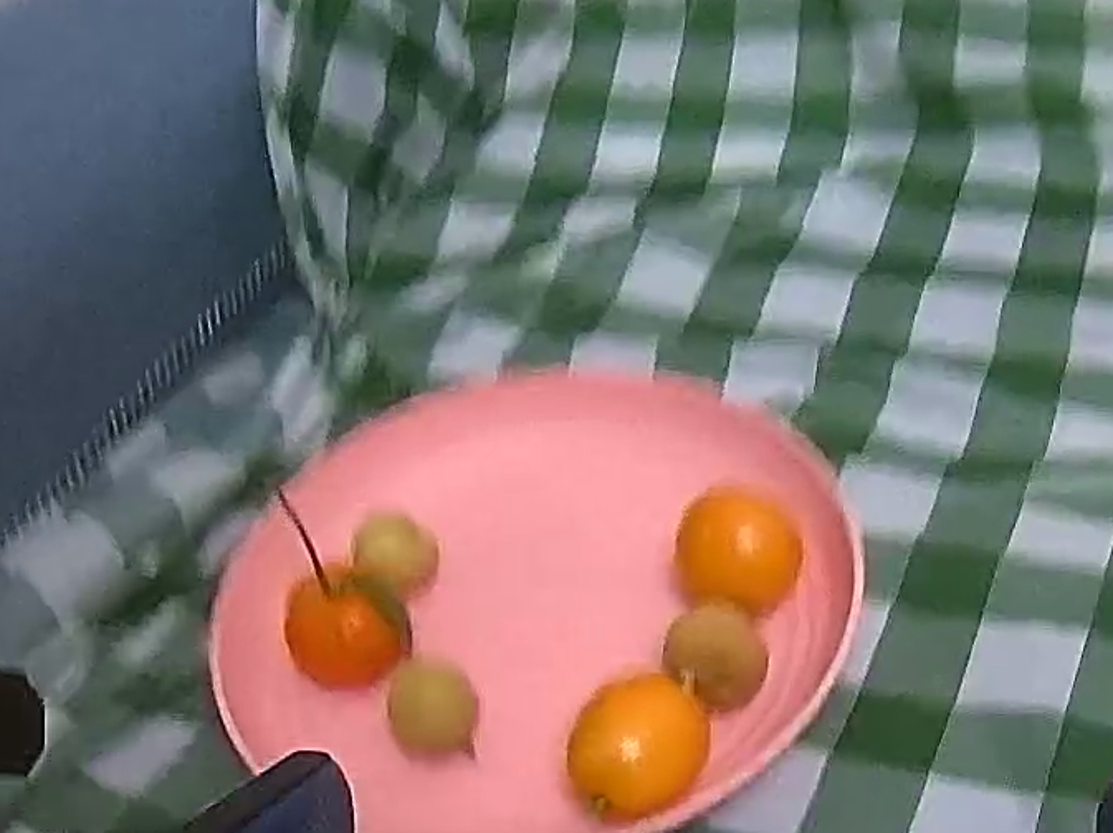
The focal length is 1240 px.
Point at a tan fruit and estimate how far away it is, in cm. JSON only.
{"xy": [716, 647], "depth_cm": 33.7}
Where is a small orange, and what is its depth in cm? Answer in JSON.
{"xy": [642, 736], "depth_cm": 30.8}
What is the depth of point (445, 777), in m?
0.335
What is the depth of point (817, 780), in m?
0.329
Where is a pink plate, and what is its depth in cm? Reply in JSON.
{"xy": [551, 490], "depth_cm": 41.6}
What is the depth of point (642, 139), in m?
0.590
